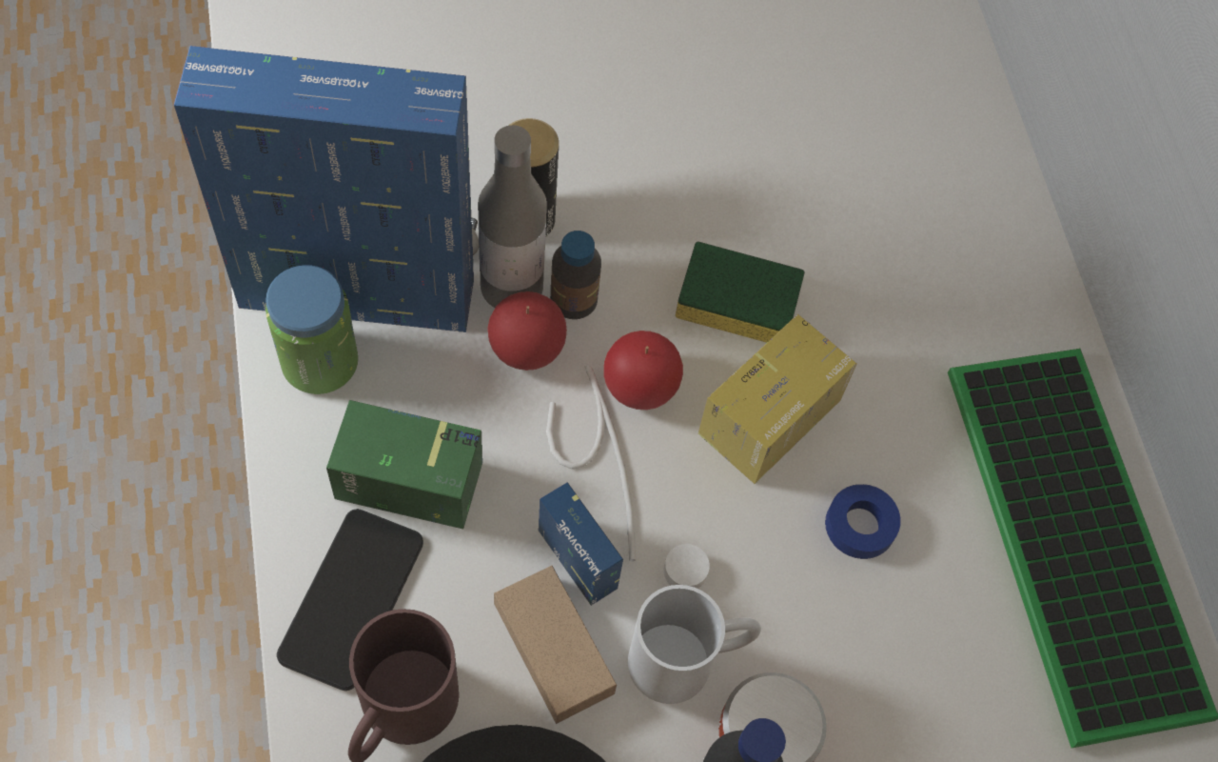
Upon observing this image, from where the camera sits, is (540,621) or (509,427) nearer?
(540,621)

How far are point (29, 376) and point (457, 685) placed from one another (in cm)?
114.0

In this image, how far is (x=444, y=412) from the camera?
1.37 metres

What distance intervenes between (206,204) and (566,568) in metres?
0.43

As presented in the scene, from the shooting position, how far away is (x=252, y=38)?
1.55m

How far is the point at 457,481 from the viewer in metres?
1.26

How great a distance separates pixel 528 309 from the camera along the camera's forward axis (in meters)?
1.33

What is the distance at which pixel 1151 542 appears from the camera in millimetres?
1335

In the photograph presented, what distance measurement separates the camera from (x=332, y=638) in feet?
4.12

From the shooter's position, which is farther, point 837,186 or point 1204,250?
point 837,186

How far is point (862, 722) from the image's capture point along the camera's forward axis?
4.133ft

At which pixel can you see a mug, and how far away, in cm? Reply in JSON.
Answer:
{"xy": [402, 677], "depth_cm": 124.9}

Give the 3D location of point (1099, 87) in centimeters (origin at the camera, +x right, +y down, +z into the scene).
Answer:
(45.2, -27.0, 138.6)

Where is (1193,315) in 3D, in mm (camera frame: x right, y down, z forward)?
(496, -55, 1277)

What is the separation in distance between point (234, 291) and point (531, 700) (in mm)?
461

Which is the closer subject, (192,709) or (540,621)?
(540,621)

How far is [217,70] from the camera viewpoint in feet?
3.76

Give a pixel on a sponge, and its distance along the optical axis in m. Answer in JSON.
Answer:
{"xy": [738, 292], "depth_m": 1.404}

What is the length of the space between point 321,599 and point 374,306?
275mm
